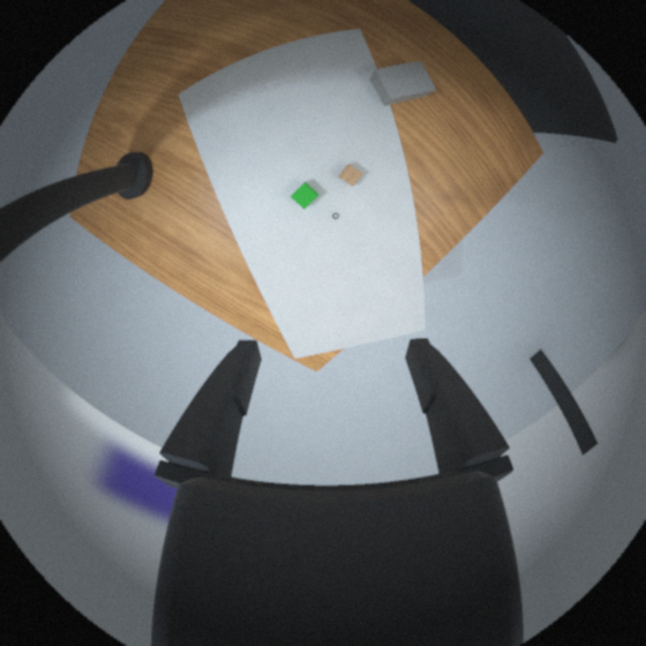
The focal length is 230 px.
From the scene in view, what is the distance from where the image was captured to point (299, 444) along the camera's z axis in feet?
7.712

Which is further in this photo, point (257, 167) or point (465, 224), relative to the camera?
point (465, 224)

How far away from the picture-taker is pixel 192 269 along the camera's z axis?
0.394m

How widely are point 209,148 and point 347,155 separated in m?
0.214

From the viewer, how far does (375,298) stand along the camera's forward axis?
0.429 m

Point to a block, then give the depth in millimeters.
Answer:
(402,82), 176 millimeters

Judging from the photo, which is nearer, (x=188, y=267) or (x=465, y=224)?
(x=465, y=224)

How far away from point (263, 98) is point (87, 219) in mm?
463

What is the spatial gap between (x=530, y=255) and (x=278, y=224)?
1504 mm

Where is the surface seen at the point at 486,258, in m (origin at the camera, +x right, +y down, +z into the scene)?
(0.900, -0.353, 1.045)

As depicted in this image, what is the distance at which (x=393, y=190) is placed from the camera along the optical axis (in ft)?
1.018

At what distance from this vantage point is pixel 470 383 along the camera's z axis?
1.705m

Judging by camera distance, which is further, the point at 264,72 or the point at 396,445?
the point at 396,445

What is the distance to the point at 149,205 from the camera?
0.310 metres

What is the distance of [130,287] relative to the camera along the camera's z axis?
116.7cm

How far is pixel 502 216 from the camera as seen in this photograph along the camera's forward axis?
88.8 cm

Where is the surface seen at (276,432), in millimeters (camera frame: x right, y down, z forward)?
(-472, 1101, 2168)

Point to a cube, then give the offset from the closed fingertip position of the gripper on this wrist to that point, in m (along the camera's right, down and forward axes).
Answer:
(305, 195), offset (-0.029, -0.189, 0.203)

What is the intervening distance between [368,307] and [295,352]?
7.48 inches
